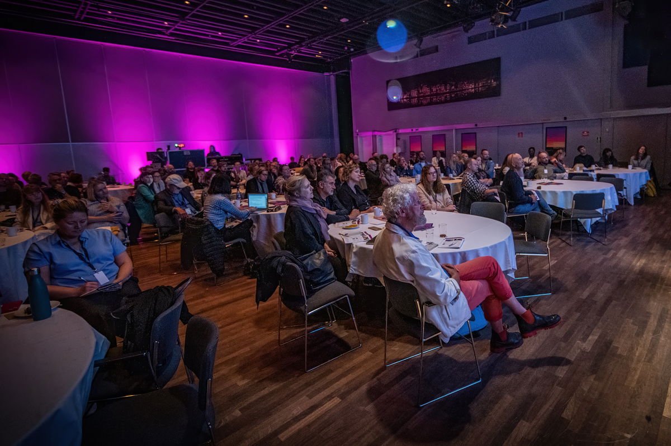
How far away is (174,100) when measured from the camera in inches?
578

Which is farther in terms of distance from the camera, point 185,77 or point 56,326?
point 185,77

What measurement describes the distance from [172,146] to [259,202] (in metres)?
10.1

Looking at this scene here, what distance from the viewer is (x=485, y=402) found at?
2.56 meters

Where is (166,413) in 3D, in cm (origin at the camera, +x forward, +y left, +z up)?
(177, 80, -91)

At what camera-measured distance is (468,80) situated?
14.5 meters

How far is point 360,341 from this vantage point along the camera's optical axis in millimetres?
3465

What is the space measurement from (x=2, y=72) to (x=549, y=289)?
15.1m

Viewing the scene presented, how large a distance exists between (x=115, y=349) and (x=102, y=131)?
43.3 feet

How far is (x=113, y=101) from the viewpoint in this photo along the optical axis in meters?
13.2

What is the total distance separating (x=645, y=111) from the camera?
10727 mm

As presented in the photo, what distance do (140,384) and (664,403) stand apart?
3244mm

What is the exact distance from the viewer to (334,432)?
7.82 ft

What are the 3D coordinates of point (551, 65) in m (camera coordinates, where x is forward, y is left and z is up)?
(12.36, -7.13, 5.21)

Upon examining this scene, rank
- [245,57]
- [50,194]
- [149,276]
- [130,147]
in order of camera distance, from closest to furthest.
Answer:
[149,276]
[50,194]
[130,147]
[245,57]

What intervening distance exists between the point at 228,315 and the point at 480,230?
287 centimetres

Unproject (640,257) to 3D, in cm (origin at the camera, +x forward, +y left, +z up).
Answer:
(523, -427, -48)

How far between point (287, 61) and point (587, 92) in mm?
12232

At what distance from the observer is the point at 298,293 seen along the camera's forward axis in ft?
9.71

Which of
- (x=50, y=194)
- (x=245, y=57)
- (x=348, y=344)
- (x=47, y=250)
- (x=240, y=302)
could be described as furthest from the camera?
(x=245, y=57)

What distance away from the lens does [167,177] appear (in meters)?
6.70

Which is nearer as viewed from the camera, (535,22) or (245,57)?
(535,22)

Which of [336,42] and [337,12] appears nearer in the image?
[337,12]
